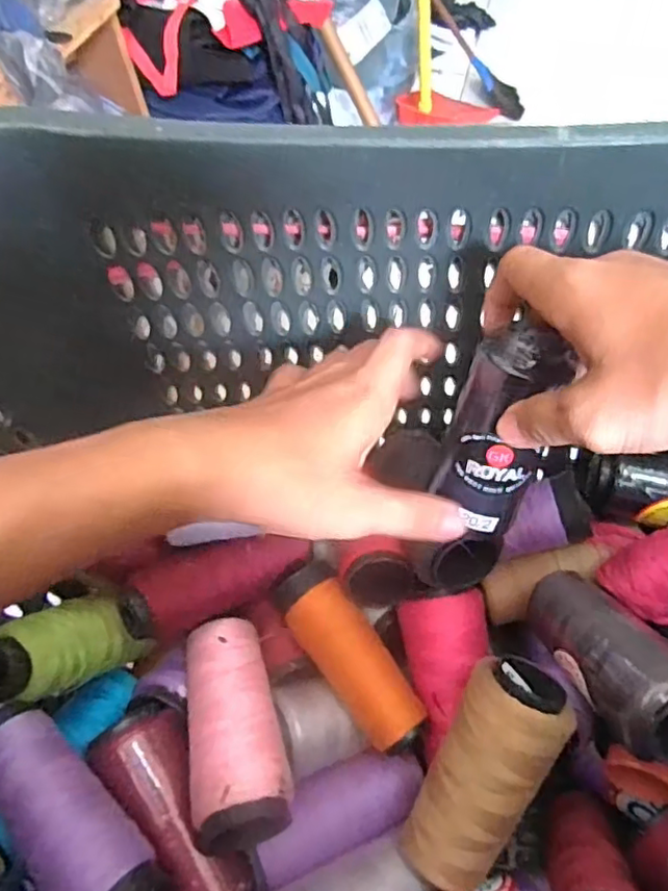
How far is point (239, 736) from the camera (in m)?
0.322
